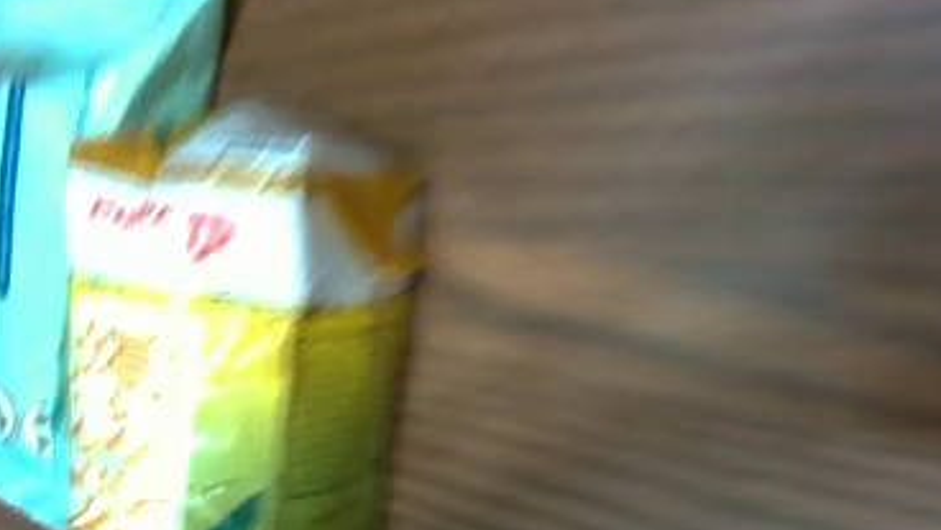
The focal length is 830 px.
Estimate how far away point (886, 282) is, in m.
0.12
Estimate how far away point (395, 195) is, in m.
0.15
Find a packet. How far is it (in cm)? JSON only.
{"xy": [244, 224], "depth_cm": 12.9}
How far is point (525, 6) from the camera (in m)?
0.14
